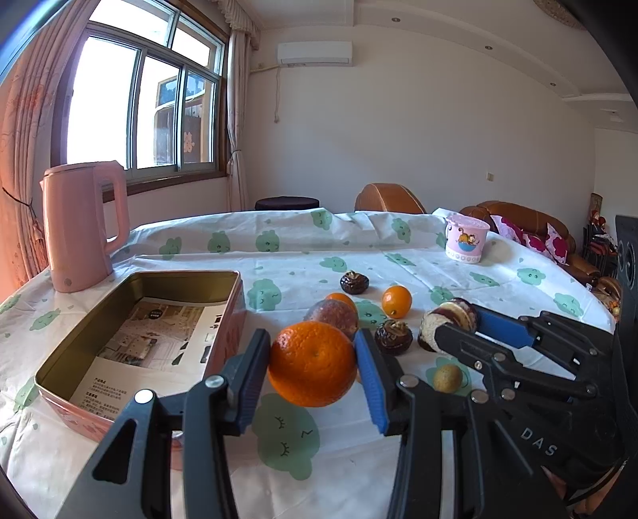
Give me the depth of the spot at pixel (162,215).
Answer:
I'd say 137.9 cm.
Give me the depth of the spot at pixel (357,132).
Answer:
I'd say 220.6 cm.
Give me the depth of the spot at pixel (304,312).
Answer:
I'd say 26.9 cm.
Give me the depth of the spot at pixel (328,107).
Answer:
I'd say 212.7 cm.
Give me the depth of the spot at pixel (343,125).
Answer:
I'd say 219.1 cm.
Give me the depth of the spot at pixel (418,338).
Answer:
I'd say 22.1 cm.
